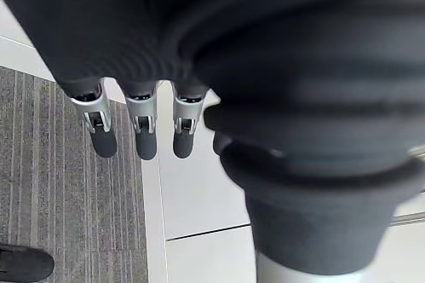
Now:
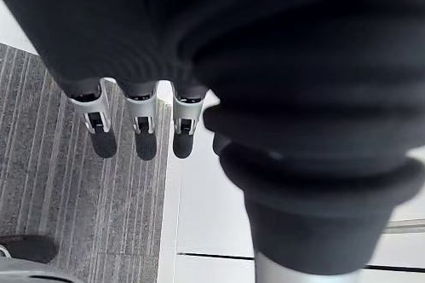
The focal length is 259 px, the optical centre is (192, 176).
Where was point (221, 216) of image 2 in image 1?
[207, 197]
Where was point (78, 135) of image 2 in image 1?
[56, 141]
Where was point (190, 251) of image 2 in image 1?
[180, 234]
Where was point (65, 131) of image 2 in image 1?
[43, 139]
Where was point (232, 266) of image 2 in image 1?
[222, 236]
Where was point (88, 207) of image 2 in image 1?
[75, 210]
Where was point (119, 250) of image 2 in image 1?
[110, 246]
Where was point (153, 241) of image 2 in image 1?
[139, 235]
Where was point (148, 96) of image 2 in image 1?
on the gripper
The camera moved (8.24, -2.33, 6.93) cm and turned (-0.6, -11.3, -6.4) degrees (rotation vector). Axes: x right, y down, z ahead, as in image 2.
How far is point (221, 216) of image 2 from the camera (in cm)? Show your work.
In image 1: (207, 197)
Lens distortion: small
With the camera's turn undone = (207, 197) rotated by (0.6, 11.3, 6.4) degrees = (257, 199)
Disparity in x = 257 - 221 = 36 px
Pixels from centre = 257 - 192 = 65 px
Depth = (focal length * move right - pixels from centre * move ahead) / disparity = (259 * 8.24 - 65 * 6.93) / 36 = (2134.16 - 450.45) / 36 = 1683.71 / 36 = 46.8 cm
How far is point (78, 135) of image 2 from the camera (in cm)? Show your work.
In image 1: (56, 141)
Lens distortion: small
With the camera's turn undone = (56, 141) rotated by (0.6, 11.3, 6.4) degrees = (120, 130)
Disparity in x = 120 - 78 = 42 px
Pixels from centre = 120 - 192 = -72 px
Depth = (focal length * move right - pixels from centre * move ahead) / disparity = (259 * 8.24 - (-72) * 6.93) / 42 = (2134.16 - (-498.96)) / 42 = 2633.12 / 42 = 62.7 cm
